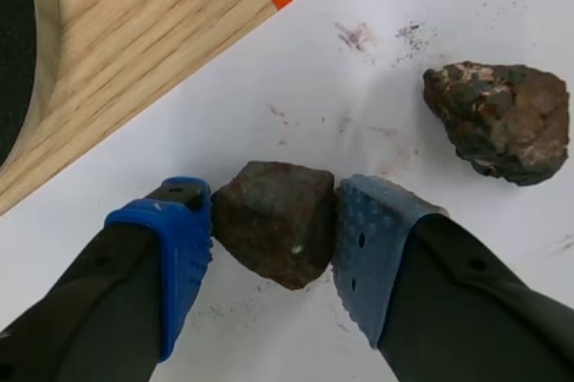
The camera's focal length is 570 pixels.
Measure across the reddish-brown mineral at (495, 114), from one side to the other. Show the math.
True size ≈ 1.9 cm
Edge pixels: (490, 176), (499, 66)
Size in pixels = √((499 - 490)² + (176 - 66)²) = 110 px
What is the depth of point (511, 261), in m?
0.120
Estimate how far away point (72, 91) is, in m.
0.111
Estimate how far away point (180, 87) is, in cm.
10.9
